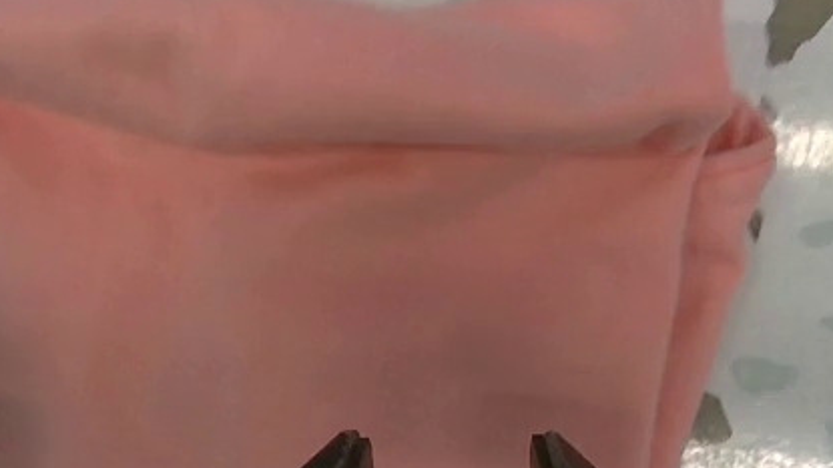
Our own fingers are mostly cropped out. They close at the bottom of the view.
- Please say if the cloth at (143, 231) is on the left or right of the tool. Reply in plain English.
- left
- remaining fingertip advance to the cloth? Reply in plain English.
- About 0.065 m.
